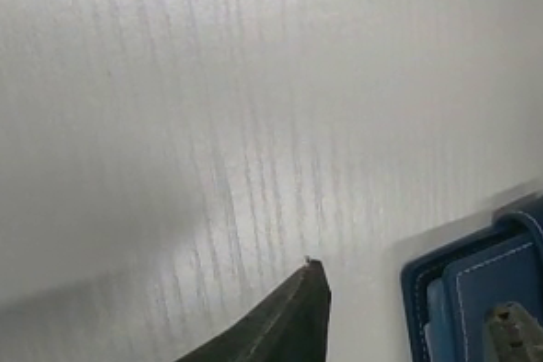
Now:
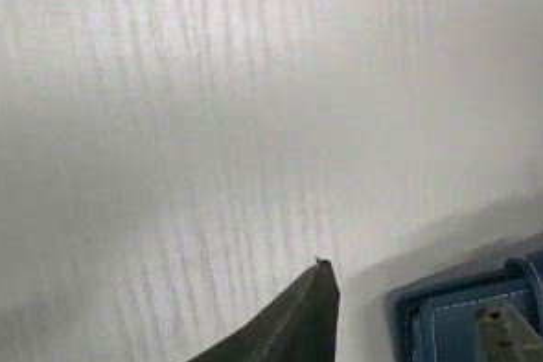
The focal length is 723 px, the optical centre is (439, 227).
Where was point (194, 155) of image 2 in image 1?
[219, 104]
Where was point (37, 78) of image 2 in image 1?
[46, 13]
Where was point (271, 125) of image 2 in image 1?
[303, 72]
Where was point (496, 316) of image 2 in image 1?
on the gripper
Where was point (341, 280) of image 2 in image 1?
[373, 241]
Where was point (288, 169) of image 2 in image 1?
[320, 122]
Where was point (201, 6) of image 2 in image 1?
out of view
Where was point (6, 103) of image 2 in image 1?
[12, 42]
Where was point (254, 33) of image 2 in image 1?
out of view
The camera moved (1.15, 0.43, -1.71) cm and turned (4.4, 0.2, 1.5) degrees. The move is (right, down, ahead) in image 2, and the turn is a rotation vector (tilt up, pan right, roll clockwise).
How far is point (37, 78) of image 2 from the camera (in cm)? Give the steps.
Match in image 1: (46, 13)
Lens distortion: small
Corrected for the turn = (46, 13) rotated by (-4.4, -0.2, -1.5) degrees = (46, 82)
Shift in x = 46 − 37 = 9 px, too small to triangulate
Estimated depth ≈ 16.7 cm
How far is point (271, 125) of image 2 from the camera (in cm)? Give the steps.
Match in image 1: (303, 72)
Lens distortion: small
Corrected for the turn = (303, 72) rotated by (-4.4, -0.2, -1.5) degrees = (299, 133)
Shift in x = 299 − 271 = 28 px
Pixels from centre = 299 − 439 = -140 px
Depth = (focal length × move right − pixels from centre × move ahead) / shift = (723 × 1.15 − (-140) × (-1.71)) / 28 = (831.45 − 239.4) / 28 = 592.05 / 28 = 21.1 cm
